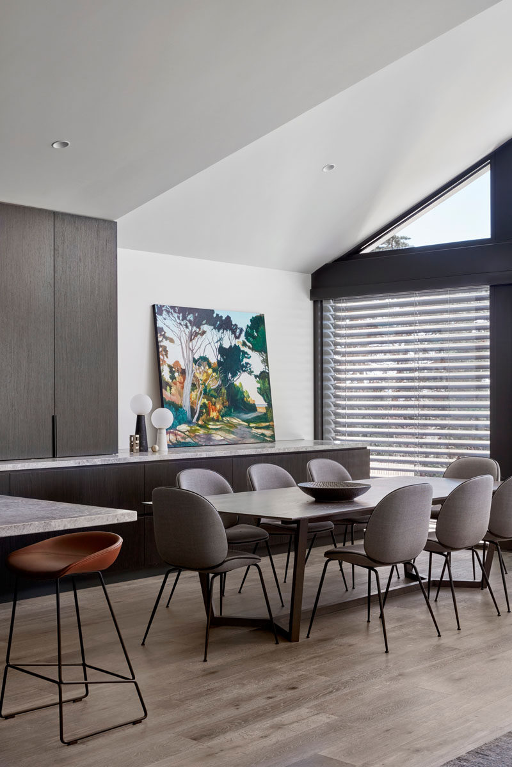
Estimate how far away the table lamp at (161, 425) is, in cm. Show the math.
Edges: (164, 407), (156, 451)
Actual size ≈ 36.6 cm
Apparent size = √((164 − 156)² + (451 − 407)²) = 45 px
Focal length ≈ 800 px
Distance from the camera = focal length × actual size ÷ apparent size = 800 × 36.6 ÷ 45 = 650.7 cm
